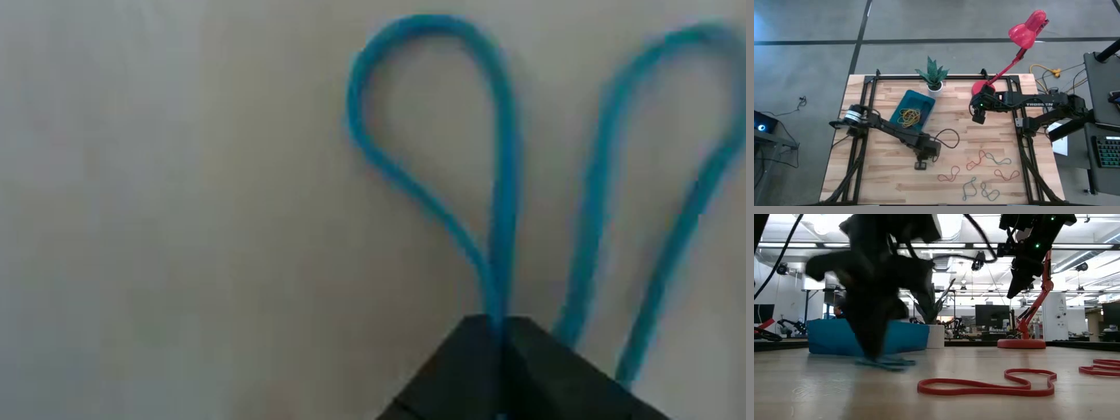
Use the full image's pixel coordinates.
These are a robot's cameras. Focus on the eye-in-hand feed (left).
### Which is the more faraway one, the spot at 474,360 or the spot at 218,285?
spot at 218,285

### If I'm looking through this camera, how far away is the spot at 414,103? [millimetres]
109

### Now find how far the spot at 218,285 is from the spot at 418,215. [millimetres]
34

